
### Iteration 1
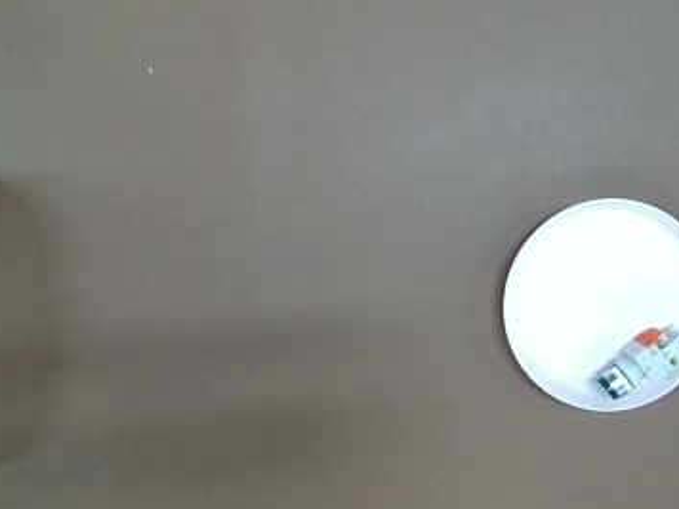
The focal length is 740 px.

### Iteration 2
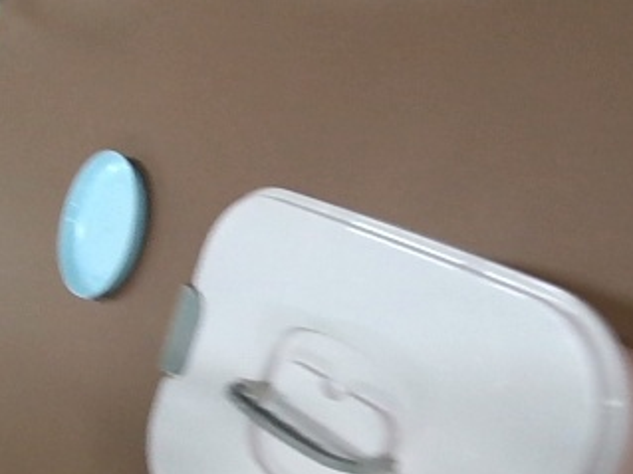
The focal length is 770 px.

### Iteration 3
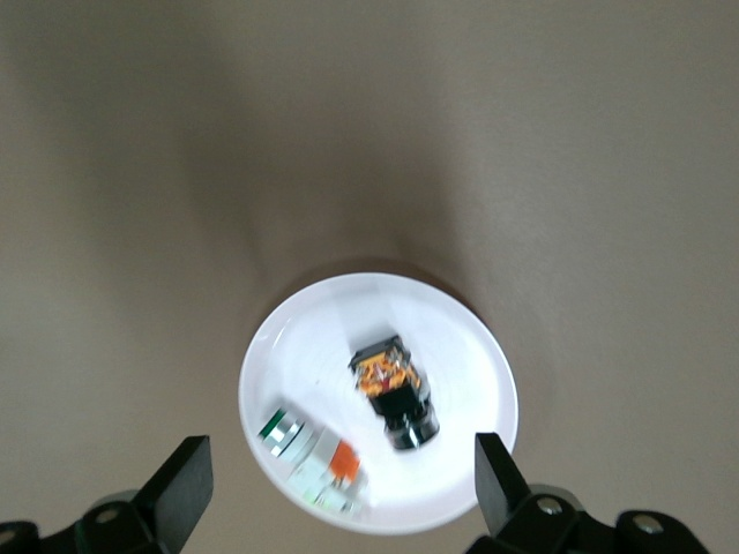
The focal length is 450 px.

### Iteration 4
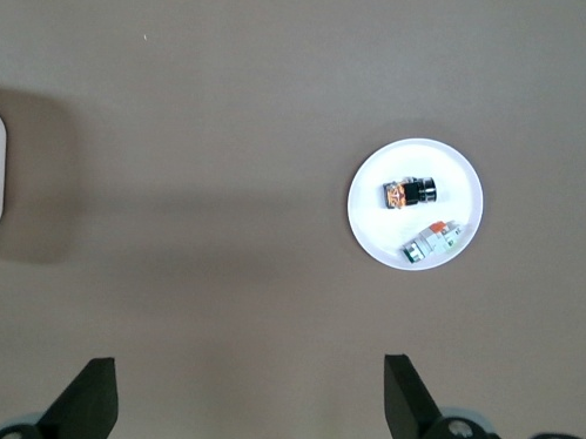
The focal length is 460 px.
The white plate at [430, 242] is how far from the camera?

The distance from the camera to the white plate at [430, 242] is 633 millimeters.

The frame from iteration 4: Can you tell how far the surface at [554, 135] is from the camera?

The surface at [554, 135] appears at a camera distance of 625 millimeters.

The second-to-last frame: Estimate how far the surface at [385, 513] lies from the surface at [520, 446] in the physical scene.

The direct distance between the surface at [520, 446] and the surface at [385, 513] works out to 106 millimeters.

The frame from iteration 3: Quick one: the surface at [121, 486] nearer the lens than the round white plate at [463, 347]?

no

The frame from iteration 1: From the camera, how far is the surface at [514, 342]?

The surface at [514, 342] has a depth from the camera of 631 millimeters.

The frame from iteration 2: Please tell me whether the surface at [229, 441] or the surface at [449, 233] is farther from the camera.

Of the surface at [229, 441] and the surface at [449, 233], the camera is farther from the surface at [449, 233].

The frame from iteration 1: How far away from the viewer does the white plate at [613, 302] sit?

The z-distance from the camera to the white plate at [613, 302] is 631 millimeters.

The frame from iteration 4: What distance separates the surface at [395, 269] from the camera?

The distance from the camera to the surface at [395, 269] is 670 millimeters.

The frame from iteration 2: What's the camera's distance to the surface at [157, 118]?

The distance between the lens and the surface at [157, 118] is 964 millimeters.

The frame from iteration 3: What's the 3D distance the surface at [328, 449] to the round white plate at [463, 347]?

As the crow flies, the surface at [328, 449] to the round white plate at [463, 347] is 115 millimeters.

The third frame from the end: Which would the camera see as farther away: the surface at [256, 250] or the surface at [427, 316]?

Between the surface at [256, 250] and the surface at [427, 316], the one lying at greater depth is the surface at [256, 250].

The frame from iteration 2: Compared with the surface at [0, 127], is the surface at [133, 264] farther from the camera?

no

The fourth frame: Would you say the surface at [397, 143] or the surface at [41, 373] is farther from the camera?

Of the surface at [397, 143] and the surface at [41, 373], the more remote from the camera is the surface at [41, 373].

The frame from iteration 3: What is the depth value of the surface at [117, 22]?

The distance from the camera to the surface at [117, 22] is 288 millimeters.

